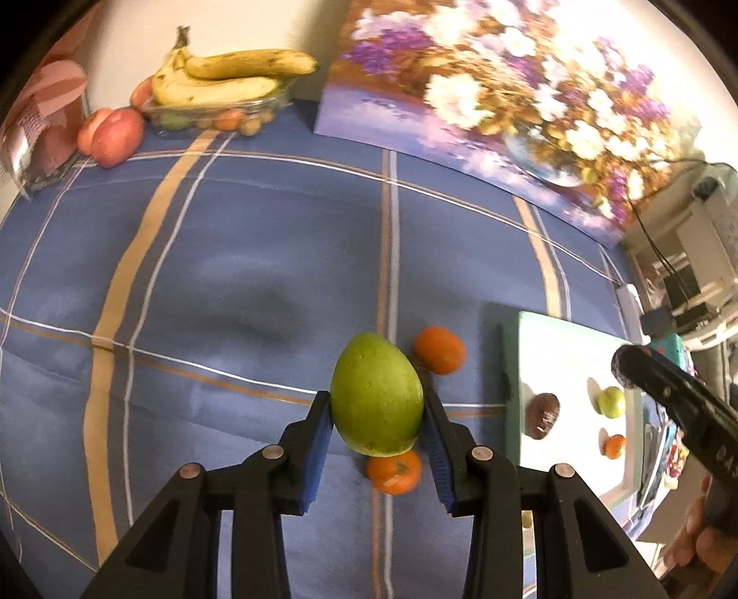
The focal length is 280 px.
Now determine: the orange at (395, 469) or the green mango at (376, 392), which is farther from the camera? orange
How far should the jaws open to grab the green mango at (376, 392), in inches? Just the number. 1.4
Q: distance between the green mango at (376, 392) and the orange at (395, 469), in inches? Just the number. 3.6
